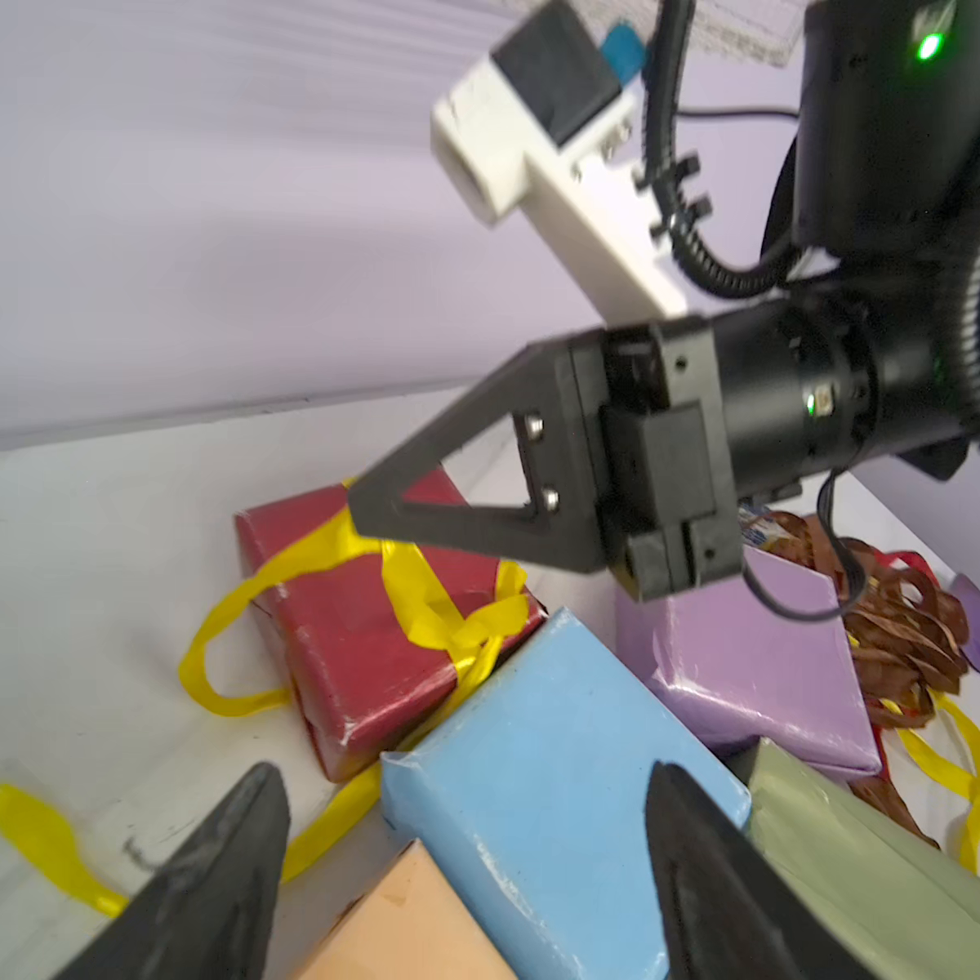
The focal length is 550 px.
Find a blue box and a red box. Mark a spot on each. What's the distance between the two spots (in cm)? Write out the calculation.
Blue box: at (554, 764), depth ≈ 26.5 cm
Red box: at (367, 652), depth ≈ 28.0 cm
Difference in the image plane ≈ 10.4 cm
Depth difference = 28.0 - 26.5 = 1.5 cm
Total distance = sqrt(difference in the image plane^2 + depth difference^2) = sqrt(10.4^2 + 1.5^2) = 10.5 cm
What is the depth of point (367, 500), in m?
0.175
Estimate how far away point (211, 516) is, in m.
0.392
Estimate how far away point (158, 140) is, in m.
0.331
